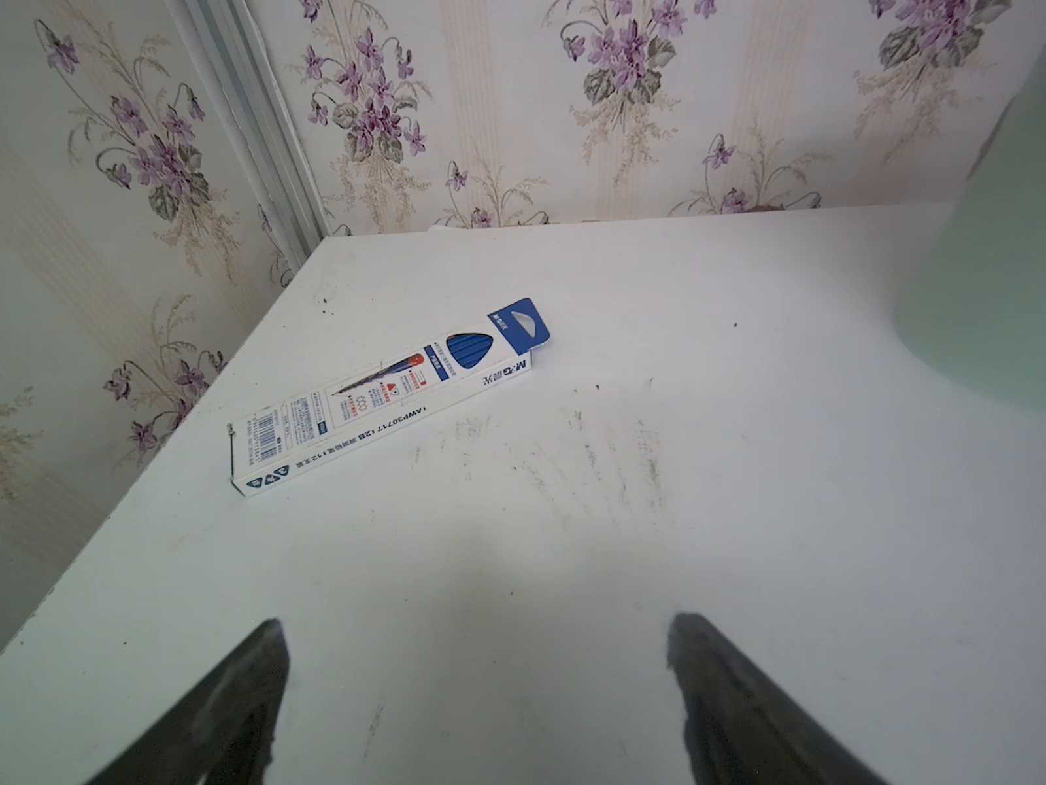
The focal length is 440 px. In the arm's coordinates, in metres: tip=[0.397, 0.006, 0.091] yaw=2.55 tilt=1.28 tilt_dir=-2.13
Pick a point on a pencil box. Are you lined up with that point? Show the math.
Pencil box: pixel (388, 401)
Going straight down, the gripper lands at: (513, 730)
Gap right in the picture ~ -0.066 m
Gap up in the picture ~ 0.148 m
Picture right, in the arm's axes = (cos(yaw), sin(yaw)) = (cos(2.55), sin(2.55)) = (-0.830, 0.558)
Picture up, in the arm's axes = (-sin(yaw), cos(yaw)) = (-0.558, -0.830)
Move = gap right * picture right + gap up * picture up = -0.066 * (-0.830, 0.558) + 0.148 * (-0.558, -0.830) = (-0.028, -0.160) m
Goal = tip + move = (0.397, 0.006) + (-0.028, -0.160) = (0.369, -0.154) m
Distance to move = sqrt((-0.028)**2 + (-0.160)**2) = 0.162 m
Lined up (within 0.02 m)? 0.162 >= 0.02, so no
